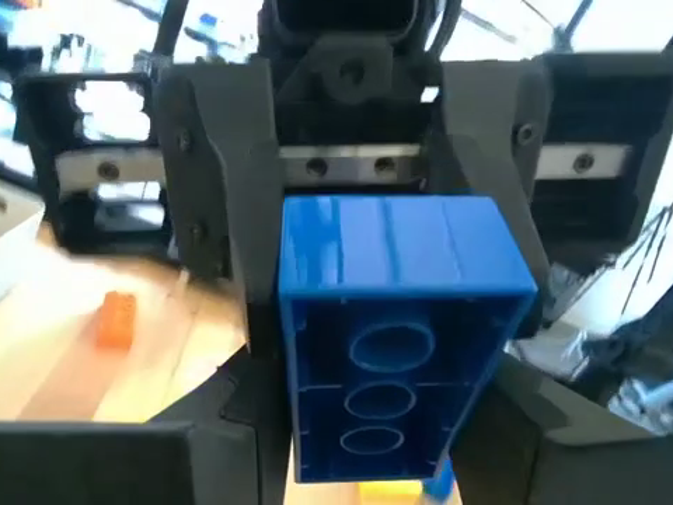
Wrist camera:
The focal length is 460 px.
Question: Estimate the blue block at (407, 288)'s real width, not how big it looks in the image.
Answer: 3.3 centimeters

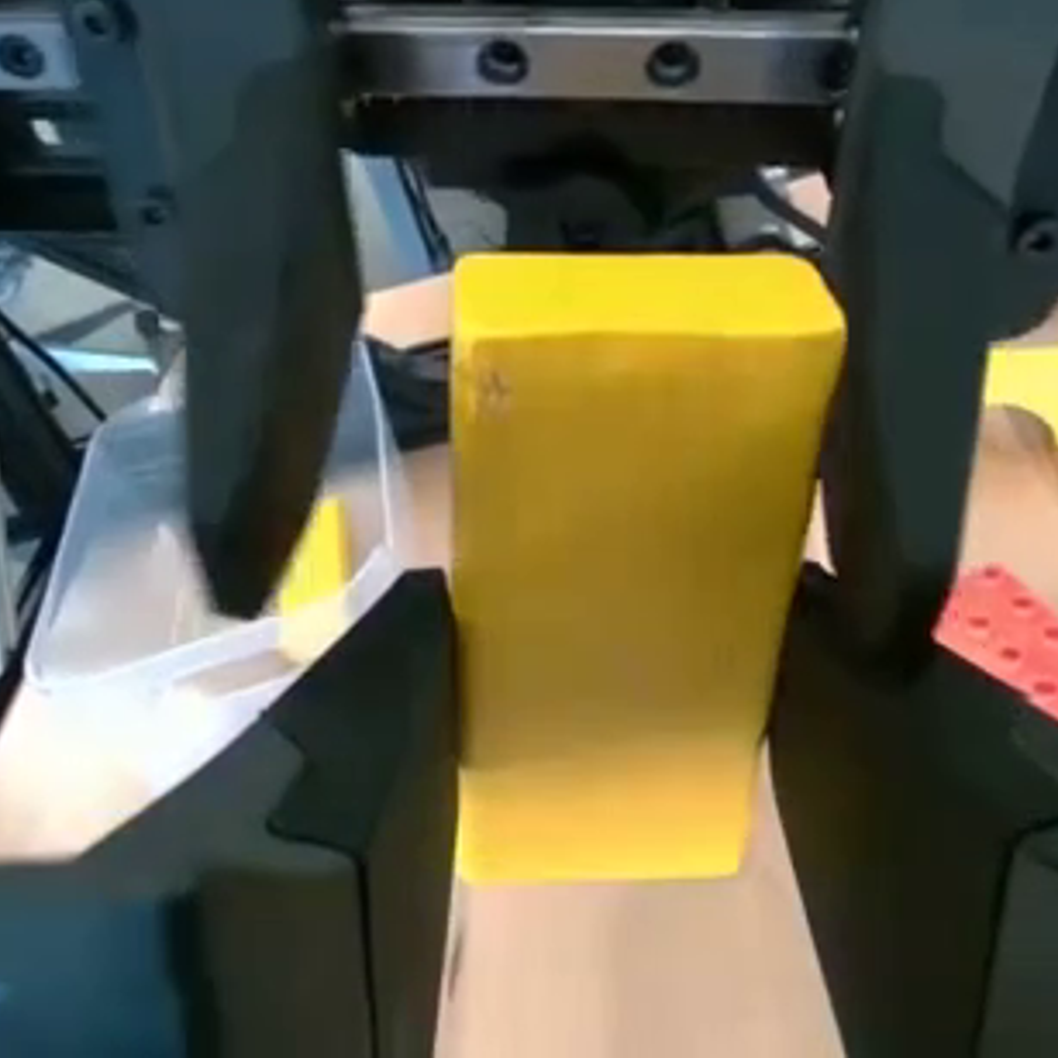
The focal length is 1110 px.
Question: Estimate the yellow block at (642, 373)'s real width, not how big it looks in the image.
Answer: 2.8 centimeters

